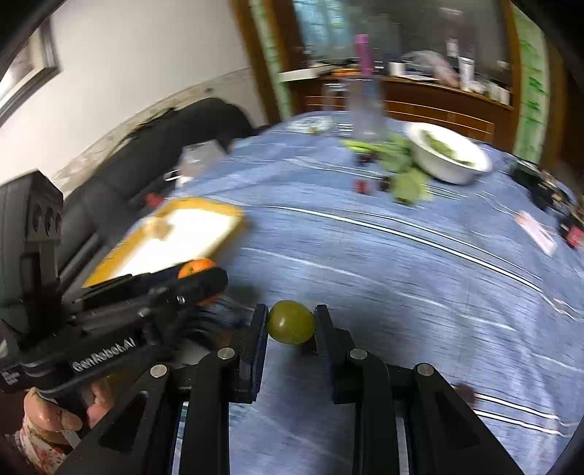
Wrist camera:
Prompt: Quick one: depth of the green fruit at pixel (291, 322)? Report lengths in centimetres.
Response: About 10.6 cm from the camera.

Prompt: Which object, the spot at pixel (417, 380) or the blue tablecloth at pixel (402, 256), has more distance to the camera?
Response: Farther: the blue tablecloth at pixel (402, 256)

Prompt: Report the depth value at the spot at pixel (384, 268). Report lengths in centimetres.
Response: About 21.5 cm from the camera.

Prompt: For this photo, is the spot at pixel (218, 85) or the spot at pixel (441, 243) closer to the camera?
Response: The spot at pixel (441, 243).

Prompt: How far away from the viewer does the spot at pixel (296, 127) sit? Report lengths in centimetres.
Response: Around 52.9 cm.

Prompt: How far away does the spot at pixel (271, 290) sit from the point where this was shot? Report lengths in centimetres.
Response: 23.0 cm or so.

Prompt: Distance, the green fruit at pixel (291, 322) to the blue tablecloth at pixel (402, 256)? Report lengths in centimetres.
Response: Just about 16.6 cm.

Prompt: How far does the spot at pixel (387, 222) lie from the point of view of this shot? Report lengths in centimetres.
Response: 25.0 cm from the camera.

